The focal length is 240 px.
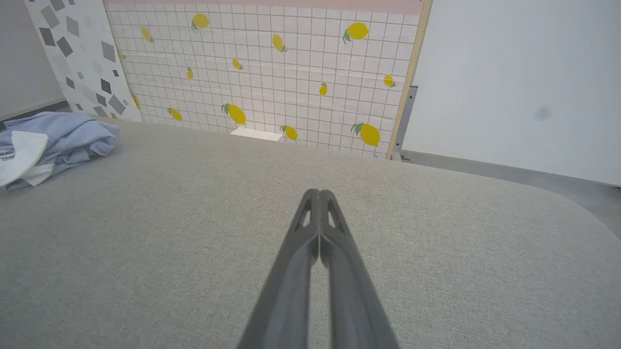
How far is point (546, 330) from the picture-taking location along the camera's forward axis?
0.214 m

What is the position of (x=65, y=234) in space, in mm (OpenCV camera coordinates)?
(-298, 75, 278)

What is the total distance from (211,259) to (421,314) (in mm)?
220

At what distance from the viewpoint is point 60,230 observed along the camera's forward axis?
284 millimetres

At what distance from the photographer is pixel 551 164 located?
1016mm

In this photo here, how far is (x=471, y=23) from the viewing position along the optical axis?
83.8cm

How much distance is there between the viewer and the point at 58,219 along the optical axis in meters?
0.297

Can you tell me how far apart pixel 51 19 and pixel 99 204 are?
1428 millimetres

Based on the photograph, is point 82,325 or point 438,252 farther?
point 438,252

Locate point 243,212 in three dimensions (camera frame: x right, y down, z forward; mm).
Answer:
(-90, 52, 319)

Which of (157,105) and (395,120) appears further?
(157,105)

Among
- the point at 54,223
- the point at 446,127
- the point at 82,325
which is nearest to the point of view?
the point at 82,325

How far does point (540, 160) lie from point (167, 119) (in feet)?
5.698

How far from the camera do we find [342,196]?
1.178 feet

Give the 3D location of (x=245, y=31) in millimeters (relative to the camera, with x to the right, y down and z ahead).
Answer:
(-239, -524, 874)

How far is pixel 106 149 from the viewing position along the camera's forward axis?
16.12 inches

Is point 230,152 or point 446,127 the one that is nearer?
point 230,152

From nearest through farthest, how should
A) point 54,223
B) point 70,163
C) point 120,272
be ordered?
point 120,272 → point 54,223 → point 70,163

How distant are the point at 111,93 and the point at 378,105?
1.317 meters

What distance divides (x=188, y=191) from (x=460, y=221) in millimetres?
386

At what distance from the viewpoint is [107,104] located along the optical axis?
124.6 cm

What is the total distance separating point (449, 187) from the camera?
0.401m

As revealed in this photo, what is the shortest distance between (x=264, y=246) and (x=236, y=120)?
0.921 metres
